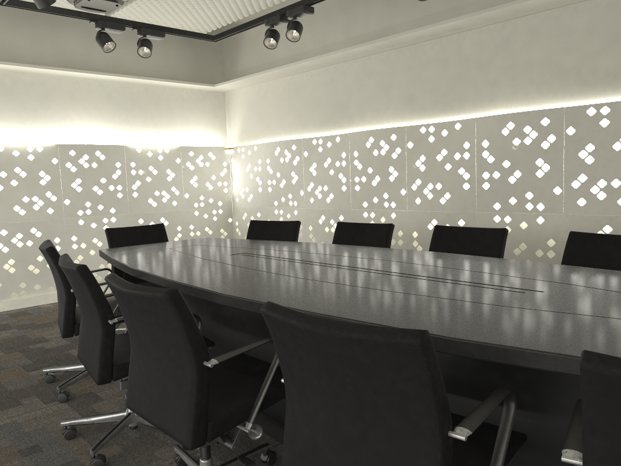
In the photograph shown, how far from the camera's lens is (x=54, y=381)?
113 inches

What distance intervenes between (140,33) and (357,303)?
9.19 ft

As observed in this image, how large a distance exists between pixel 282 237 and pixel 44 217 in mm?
2321

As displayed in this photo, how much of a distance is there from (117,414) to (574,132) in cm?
298

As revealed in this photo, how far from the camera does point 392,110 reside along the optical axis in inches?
169

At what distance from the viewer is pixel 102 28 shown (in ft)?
11.2

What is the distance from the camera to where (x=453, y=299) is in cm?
160

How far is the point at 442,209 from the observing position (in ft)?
12.9

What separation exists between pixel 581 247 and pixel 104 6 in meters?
3.35

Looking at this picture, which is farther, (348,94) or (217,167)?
(217,167)

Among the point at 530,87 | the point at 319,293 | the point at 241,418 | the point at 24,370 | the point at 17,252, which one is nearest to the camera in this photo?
the point at 241,418

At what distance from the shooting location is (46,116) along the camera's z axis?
473cm

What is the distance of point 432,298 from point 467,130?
244 cm

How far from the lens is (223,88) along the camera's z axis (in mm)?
5745

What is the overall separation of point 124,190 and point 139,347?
376cm

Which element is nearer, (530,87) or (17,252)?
(530,87)

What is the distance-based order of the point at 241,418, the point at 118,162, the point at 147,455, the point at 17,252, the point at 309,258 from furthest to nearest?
the point at 118,162 → the point at 17,252 → the point at 309,258 → the point at 147,455 → the point at 241,418

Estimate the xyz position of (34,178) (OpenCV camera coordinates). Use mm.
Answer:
(-2340, -466, 4566)

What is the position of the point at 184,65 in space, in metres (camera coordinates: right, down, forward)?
(-1.32, -1.75, 5.62)

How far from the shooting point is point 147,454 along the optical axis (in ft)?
6.77

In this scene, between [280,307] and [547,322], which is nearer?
[280,307]

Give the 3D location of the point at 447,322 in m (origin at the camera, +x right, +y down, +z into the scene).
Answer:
(0.34, 0.23, 1.35)

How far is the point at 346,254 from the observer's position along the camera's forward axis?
8.61ft
